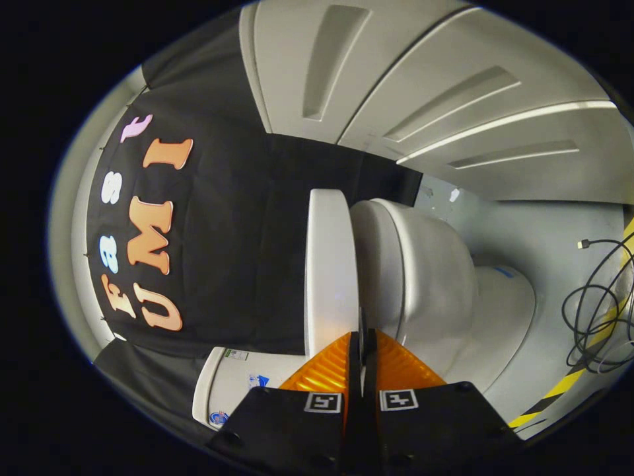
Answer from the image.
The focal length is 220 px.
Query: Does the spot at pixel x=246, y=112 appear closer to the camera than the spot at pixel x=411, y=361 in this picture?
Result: no
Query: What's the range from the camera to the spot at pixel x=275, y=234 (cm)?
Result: 99.5
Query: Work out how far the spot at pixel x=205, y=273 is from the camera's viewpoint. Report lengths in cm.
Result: 98.1
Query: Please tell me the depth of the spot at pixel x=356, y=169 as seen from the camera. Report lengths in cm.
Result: 95.3
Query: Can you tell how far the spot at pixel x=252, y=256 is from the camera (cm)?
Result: 100.4
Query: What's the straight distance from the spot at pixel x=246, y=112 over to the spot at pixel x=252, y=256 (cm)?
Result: 78.0
